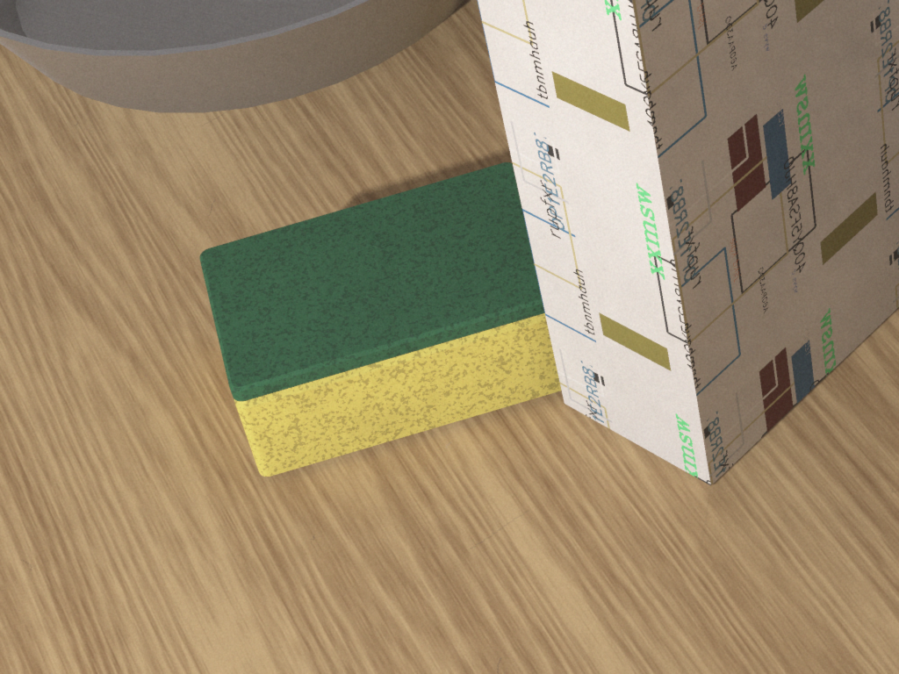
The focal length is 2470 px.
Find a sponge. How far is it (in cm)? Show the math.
Pixel: (381, 319)
Edges: (225, 366), (537, 275)
Span in the image = √((537 − 225)² + (366 − 275)²) = 325 px
Real span ≈ 9.5 cm
Distance = focal length × real span / span in the image = 2470 × 9.5 / 325 = 72.2 cm
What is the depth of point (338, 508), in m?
0.725
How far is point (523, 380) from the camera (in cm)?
73.4
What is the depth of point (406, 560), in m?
0.706
